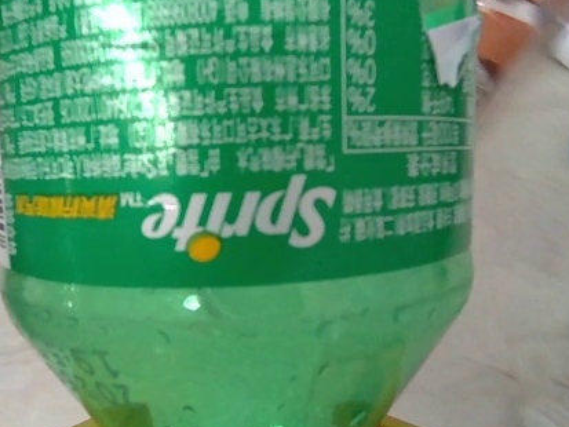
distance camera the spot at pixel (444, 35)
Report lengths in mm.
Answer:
65 millimeters.
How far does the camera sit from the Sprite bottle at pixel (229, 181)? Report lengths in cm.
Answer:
5.5 centimeters.
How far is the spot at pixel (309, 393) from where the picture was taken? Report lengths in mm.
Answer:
60 millimeters.
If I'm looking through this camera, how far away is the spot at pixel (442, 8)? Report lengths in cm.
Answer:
6.5 centimeters.
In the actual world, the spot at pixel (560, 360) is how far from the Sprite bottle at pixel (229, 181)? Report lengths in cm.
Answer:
26.1 centimeters.
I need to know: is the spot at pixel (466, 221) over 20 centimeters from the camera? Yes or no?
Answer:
No.
